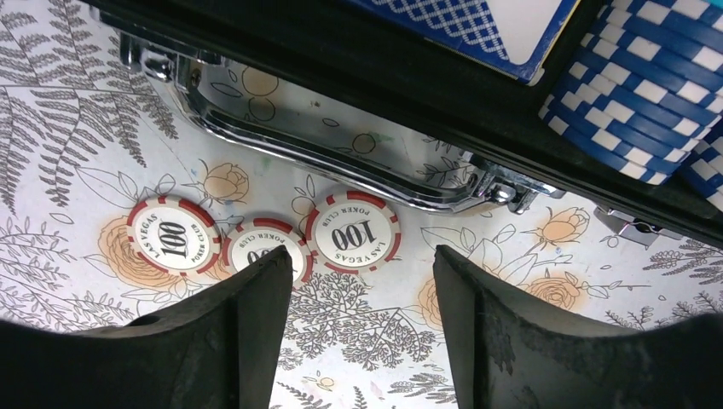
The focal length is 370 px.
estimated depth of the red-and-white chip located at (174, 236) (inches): 6.2
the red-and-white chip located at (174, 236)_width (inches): 1.6
